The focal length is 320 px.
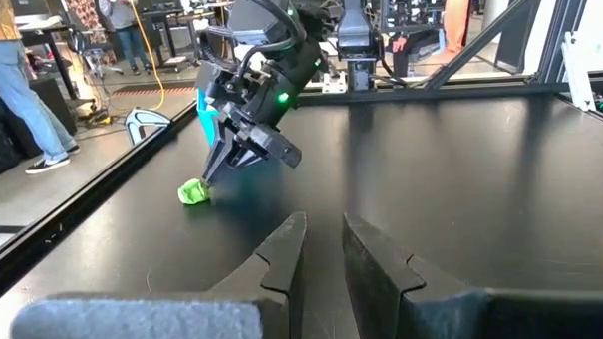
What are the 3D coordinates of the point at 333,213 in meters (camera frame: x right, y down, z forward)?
(0.033, 0.046, 0.338)

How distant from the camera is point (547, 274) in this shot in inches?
9.70

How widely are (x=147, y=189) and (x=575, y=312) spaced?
44.3 centimetres

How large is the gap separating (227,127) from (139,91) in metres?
4.246

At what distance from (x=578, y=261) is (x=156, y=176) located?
0.463 m

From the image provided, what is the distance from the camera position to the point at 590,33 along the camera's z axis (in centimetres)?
55.8

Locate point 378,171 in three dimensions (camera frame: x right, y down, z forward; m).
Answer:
(0.096, 0.003, 0.407)

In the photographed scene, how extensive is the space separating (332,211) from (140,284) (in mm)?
191

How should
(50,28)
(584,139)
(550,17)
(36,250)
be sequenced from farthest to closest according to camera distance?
(50,28) > (550,17) > (584,139) > (36,250)

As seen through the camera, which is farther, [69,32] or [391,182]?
[69,32]

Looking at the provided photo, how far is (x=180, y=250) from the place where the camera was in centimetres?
30.4

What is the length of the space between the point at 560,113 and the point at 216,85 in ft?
1.759

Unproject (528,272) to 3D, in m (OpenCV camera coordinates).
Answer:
(0.177, 0.080, 0.250)

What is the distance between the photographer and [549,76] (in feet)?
1.950

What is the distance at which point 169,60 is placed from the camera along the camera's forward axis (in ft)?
14.571

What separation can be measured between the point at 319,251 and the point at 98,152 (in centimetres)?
298.2

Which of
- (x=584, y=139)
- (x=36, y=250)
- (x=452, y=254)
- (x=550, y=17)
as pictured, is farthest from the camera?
(x=550, y=17)

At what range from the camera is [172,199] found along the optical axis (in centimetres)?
38.6

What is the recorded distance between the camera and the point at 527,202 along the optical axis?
32.7 cm

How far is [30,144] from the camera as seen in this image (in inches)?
106.51

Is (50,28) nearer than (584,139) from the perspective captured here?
No

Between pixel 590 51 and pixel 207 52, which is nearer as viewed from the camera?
pixel 207 52

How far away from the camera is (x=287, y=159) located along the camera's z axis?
0.343m
